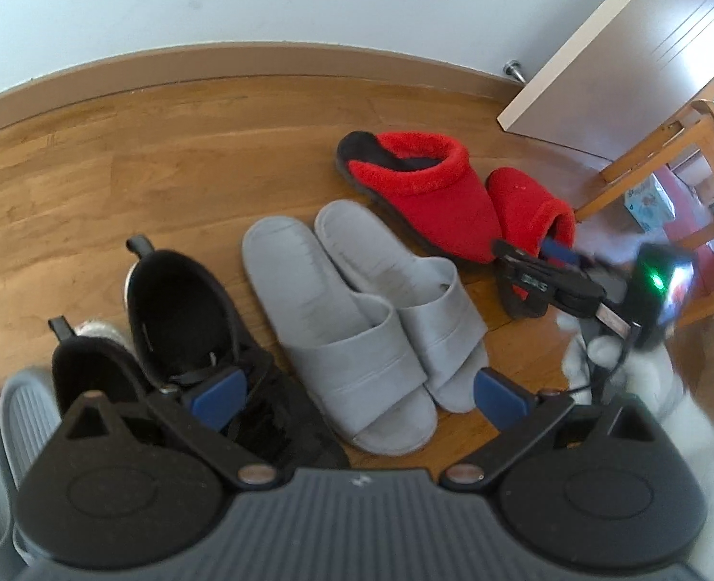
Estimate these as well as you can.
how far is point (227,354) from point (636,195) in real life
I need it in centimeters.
106.3 cm
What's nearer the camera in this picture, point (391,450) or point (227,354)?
Point (227,354)
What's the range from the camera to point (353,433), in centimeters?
27.4 cm
